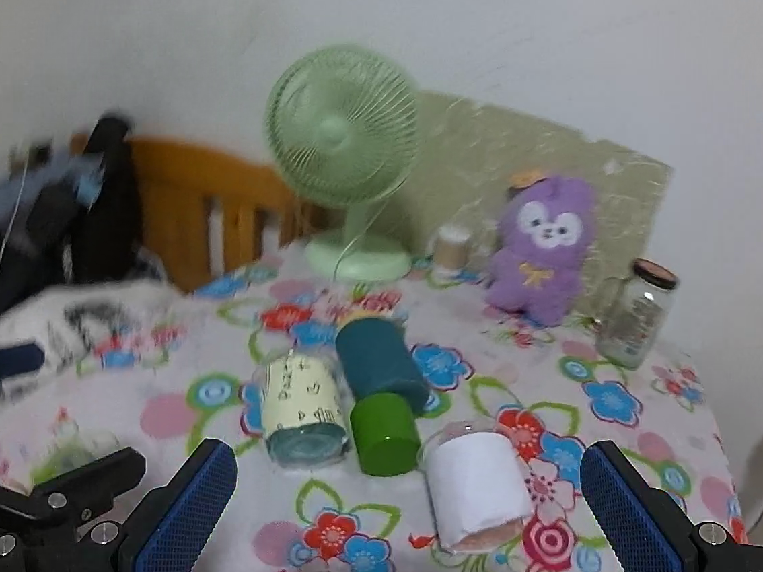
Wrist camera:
<question>Reading the image from its left edge, does the purple plush near column 547, row 227 come later than the green cup near column 383, row 422?</question>
<answer>Yes</answer>
<question>To keep a tool well away from the purple plush near column 547, row 227, on which side of the green cup near column 383, row 422 should it wait, right or left in the image?</question>
<answer>Left</answer>
<question>If the white-wrapped cup near column 480, row 498 were picked up and set down right beside the purple plush near column 547, row 227, would it have moved mostly toward the camera or away from the camera?</question>
<answer>Away from the camera</answer>
<question>A slot cut to match the width of the green cup near column 383, row 422 is used for the purple plush near column 547, row 227. Is the slot too wide or too narrow for it?</question>
<answer>Too narrow</answer>
<question>Is this statement true or false: the green fan near column 342, row 112 is not to the left of the white-wrapped cup near column 480, row 498?</question>
<answer>False</answer>
<question>To crop this photo so the green fan near column 342, row 112 stays in but the white-wrapped cup near column 480, row 498 is cut off, which side should I trim from, right or left?</question>
<answer>Right</answer>
